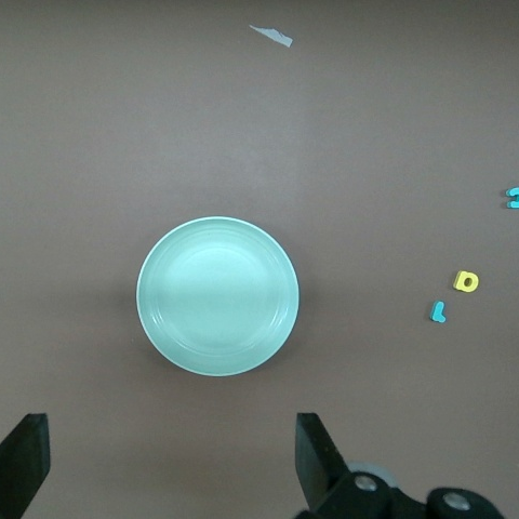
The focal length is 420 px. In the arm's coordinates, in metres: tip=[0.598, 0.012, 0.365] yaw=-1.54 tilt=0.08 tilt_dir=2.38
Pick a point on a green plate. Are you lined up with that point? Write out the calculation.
Green plate: at (216, 285)
Going straight down, the gripper lands at: (208, 272)
Gap right in the picture ≈ 0.011 m
Gap up in the picture ≈ -0.017 m
Picture right, in the arm's axes = (cos(yaw), sin(yaw)) = (cos(-1.54), sin(-1.54)) = (0.031, -1.000)
Picture up, in the arm's axes = (-sin(yaw), cos(yaw)) = (1.000, 0.031)
Move = gap right × picture right + gap up × picture up = 0.011 × (0.031, -1.000) + (-0.017) × (1.000, 0.031) = (-0.017, -0.012) m
Goal = tip + move = (0.598, 0.012) + (-0.017, -0.012) = (0.581, 0.000) m
Distance to move = √((-0.017)² + (-0.012)²) = 0.021 m
Lined up (within 0.02 m)? 0.021 ≥ 0.02, so no
